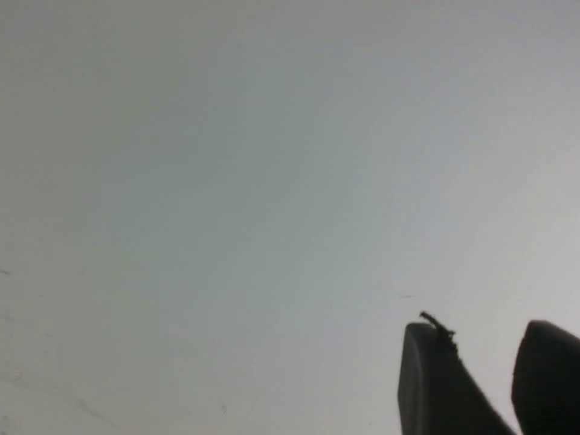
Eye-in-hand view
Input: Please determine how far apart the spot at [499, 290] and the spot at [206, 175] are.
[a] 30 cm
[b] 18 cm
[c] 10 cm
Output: a
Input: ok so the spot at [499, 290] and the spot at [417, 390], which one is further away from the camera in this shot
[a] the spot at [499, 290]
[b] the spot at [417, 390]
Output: a
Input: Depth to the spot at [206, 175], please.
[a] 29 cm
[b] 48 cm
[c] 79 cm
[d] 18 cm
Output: b
